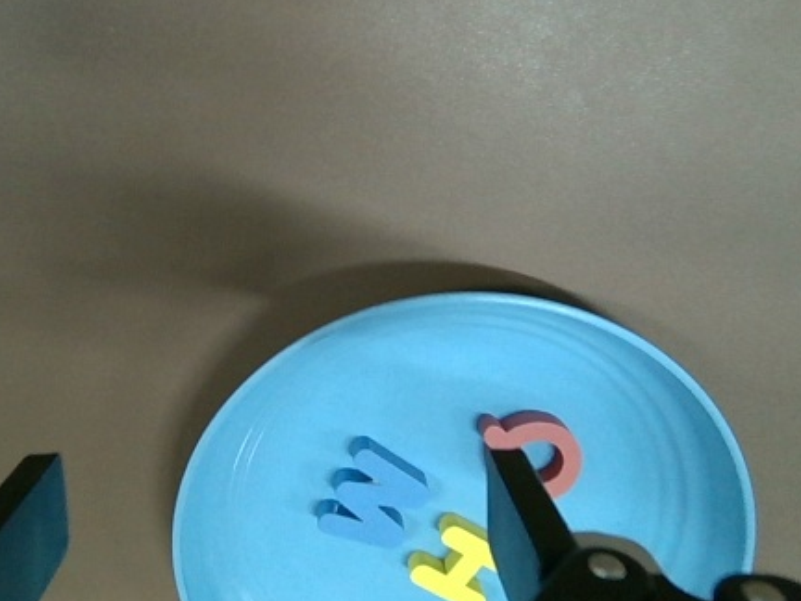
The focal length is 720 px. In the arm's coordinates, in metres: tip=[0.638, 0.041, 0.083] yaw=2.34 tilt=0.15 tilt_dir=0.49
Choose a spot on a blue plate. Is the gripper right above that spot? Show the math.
Blue plate: at (655, 394)
Spot straight below the gripper: (296, 337)
Offset right in the image ≈ 0.120 m
Offset up in the image ≈ -0.026 m
Image right, in the arm's axes = (cos(yaw), sin(yaw)) = (cos(2.34), sin(2.34)) = (-0.696, 0.718)
Image up, in the arm's axes = (-sin(yaw), cos(yaw)) = (-0.718, -0.696)
Move = offset right · image right + offset up · image up = 0.120 · (-0.696, 0.718) + (-0.026) · (-0.718, -0.696) = (-0.065, 0.104) m
New position = tip + move = (0.638, 0.041) + (-0.065, 0.104) = (0.573, 0.145) m
Length of the move = √((-0.065)² + 0.104²) = 0.123 m
Lined up (within 0.02 m)? 0.123 ≥ 0.02, so no
